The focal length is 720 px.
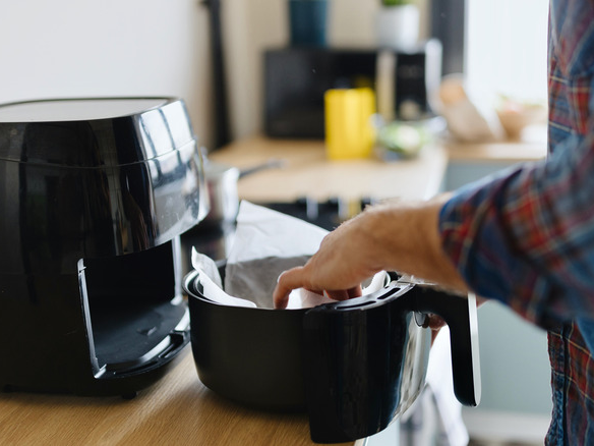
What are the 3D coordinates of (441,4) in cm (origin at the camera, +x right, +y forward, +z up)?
(50, 247, 75)

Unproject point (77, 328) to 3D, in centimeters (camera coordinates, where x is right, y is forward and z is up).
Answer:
(-23, 78, -11)

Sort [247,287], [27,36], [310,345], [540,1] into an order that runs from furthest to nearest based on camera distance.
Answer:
1. [540,1]
2. [27,36]
3. [247,287]
4. [310,345]

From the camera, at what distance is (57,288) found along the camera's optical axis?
0.77 m

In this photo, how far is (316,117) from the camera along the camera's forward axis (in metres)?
2.34

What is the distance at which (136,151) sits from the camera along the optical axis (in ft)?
2.57

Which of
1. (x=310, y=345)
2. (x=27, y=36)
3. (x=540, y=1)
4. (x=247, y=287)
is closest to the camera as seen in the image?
(x=310, y=345)

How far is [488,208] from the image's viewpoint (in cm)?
53

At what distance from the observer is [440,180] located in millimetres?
2001

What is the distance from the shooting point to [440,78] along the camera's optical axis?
2.57 meters

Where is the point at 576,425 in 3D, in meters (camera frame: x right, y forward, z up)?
(0.28, 0.72, -0.21)

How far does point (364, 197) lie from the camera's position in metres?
1.58

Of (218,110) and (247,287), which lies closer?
(247,287)

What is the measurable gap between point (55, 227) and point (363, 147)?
4.79ft

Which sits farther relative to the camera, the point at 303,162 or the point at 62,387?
the point at 303,162

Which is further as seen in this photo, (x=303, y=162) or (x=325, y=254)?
(x=303, y=162)

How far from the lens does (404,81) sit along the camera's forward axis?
2.26 m

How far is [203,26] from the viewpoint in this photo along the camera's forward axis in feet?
7.15

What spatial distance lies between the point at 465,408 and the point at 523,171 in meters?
1.92

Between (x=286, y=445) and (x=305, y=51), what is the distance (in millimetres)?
1760

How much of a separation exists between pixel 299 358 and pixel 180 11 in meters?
1.46

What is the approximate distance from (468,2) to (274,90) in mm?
755

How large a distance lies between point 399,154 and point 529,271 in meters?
1.54
